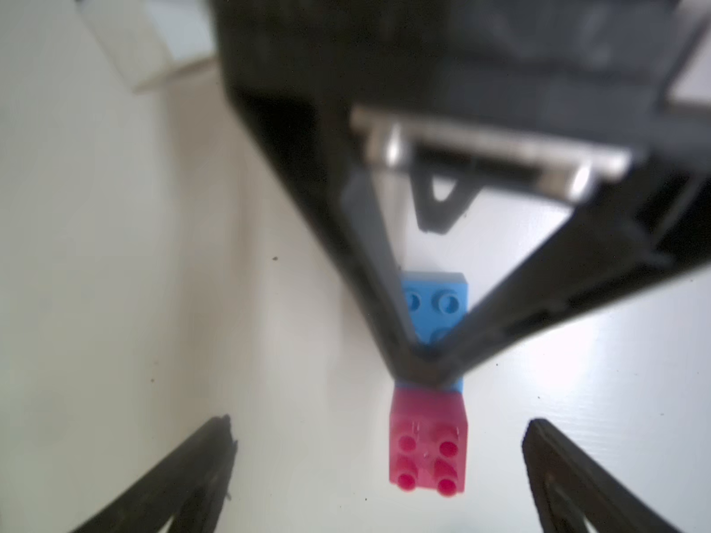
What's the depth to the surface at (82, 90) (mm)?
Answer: The camera is 223mm from the surface at (82, 90).
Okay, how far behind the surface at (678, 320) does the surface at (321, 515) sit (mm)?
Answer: That's about 94mm.
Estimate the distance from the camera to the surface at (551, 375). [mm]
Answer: It's about 188mm away.
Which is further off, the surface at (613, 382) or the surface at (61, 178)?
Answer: The surface at (61, 178), it's more distant.
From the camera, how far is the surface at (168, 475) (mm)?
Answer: It's roughly 73mm from the lens.
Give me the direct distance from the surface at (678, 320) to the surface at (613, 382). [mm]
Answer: Looks like 50mm.
